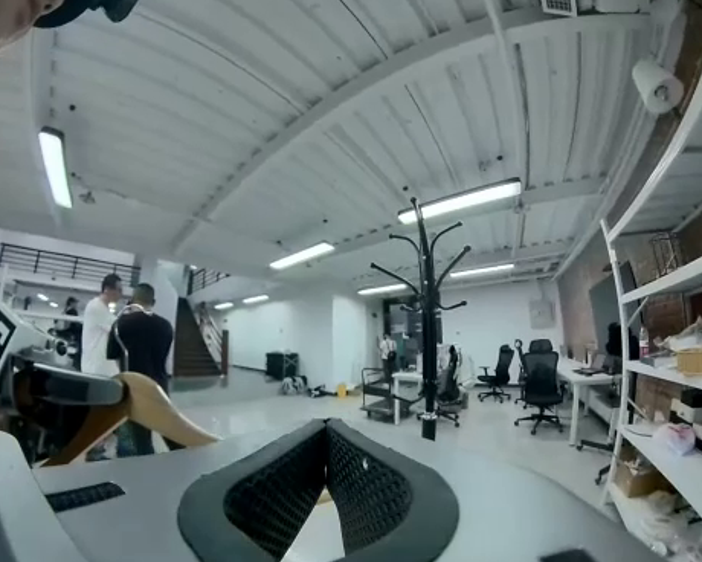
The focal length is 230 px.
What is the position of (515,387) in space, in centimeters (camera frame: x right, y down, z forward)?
(396.5, 236.7, 458.6)

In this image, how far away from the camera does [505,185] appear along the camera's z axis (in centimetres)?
177.8

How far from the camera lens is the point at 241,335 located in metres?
5.765

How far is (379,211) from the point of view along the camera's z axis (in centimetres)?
298.0

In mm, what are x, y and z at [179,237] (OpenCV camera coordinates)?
(-2715, -776, 3099)

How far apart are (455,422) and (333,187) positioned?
3485 mm

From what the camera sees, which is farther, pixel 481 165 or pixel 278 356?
pixel 278 356

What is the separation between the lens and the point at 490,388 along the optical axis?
184.04 inches

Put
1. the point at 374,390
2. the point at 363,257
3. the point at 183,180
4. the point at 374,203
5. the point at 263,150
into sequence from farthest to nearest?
1. the point at 363,257
2. the point at 374,390
3. the point at 374,203
4. the point at 183,180
5. the point at 263,150

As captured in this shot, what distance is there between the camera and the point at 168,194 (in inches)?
85.72

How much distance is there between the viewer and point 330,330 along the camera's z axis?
4.916m

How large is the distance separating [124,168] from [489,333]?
23.134ft

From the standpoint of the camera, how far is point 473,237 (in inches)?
146.10

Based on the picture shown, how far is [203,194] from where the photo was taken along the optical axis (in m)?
2.311

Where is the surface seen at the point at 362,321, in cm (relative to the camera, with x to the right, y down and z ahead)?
(29.0, 97.9, 554.6)

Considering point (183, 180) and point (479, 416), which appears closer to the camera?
point (183, 180)

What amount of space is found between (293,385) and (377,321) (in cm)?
261.3

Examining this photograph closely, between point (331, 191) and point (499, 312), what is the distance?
4858 mm

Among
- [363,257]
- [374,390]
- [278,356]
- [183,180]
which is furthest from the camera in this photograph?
[278,356]

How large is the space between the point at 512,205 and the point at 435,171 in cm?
104.3

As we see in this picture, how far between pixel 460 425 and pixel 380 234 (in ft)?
9.942

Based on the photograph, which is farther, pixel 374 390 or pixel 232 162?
pixel 374 390

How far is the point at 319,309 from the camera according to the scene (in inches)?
202.73
